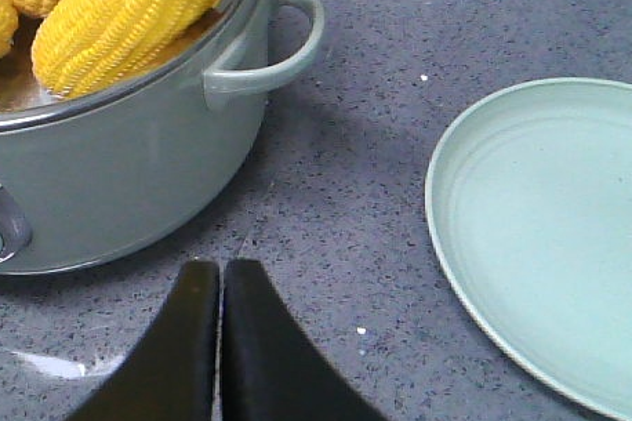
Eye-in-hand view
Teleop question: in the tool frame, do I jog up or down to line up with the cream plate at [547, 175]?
down
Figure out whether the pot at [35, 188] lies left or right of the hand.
left
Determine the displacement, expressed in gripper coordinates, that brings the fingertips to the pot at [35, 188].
7.4 cm to the left / 4.5 cm down / 14.9 cm forward
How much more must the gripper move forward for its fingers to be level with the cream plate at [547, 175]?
24.5 cm
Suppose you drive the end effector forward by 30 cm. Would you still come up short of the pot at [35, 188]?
no
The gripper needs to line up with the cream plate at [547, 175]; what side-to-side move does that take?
18.1 cm to the right
